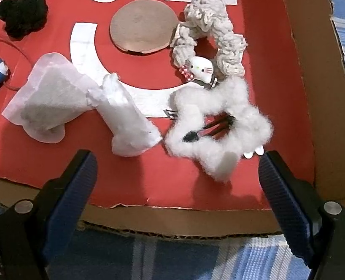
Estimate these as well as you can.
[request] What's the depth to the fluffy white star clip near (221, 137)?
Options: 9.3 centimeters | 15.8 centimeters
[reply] 15.8 centimeters
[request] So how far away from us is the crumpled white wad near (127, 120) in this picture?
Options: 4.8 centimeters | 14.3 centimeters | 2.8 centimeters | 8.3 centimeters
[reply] 14.3 centimeters
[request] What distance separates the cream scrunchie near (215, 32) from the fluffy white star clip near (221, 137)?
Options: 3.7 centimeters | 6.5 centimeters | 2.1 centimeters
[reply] 6.5 centimeters
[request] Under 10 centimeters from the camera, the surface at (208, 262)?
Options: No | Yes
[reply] No
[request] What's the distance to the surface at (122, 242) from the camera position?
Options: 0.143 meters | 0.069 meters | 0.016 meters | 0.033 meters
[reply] 0.143 meters
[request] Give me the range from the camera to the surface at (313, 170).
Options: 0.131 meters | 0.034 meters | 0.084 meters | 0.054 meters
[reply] 0.131 meters
